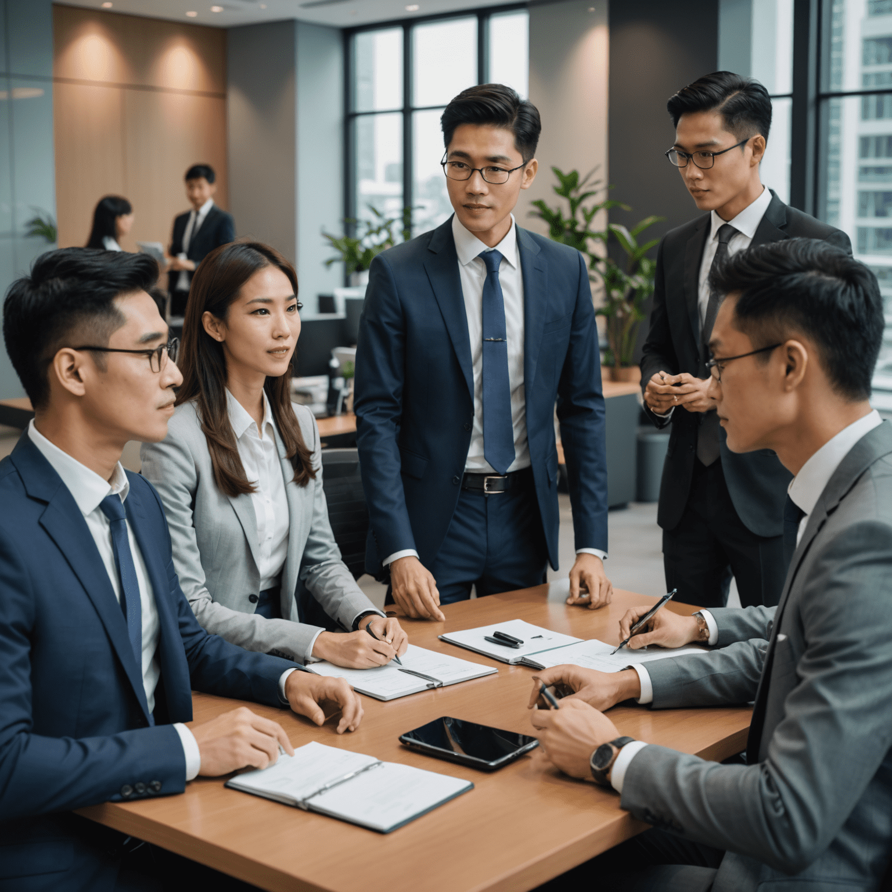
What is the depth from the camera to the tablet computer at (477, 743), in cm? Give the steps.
Edge pixels: (399, 737), (538, 744)
Actual size across the line of sight ≈ 21.5 cm
Size in pixels = √((538 - 399)² + (744 - 737)²) = 139 px
Focal length ≈ 1020 px
Distance from the camera = focal length × actual size / size in pixels = 1020 × 21.5 / 139 = 157.8 cm
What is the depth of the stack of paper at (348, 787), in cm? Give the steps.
Edge pixels: (226, 784), (472, 786)
Actual size across the line of sight ≈ 34.4 cm
Size in pixels = √((472 - 226)² + (786 - 784)²) = 246 px
Distance from the camera = focal length × actual size / size in pixels = 1020 × 34.4 / 246 = 142.6 cm
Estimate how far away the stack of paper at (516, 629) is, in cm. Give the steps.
Edge pixels: (438, 636), (580, 639)
Actual size across the line of sight ≈ 29.2 cm
Size in pixels = √((580 - 438)² + (639 - 636)²) = 142 px
Distance from the camera = focal length × actual size / size in pixels = 1020 × 29.2 / 142 = 209.7 cm
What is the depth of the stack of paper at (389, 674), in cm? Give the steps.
Edge pixels: (305, 667), (496, 670)
Actual size across the line of sight ≈ 35.4 cm
Size in pixels = √((496 - 305)² + (670 - 667)²) = 191 px
Distance from the camera = focal length × actual size / size in pixels = 1020 × 35.4 / 191 = 189.0 cm
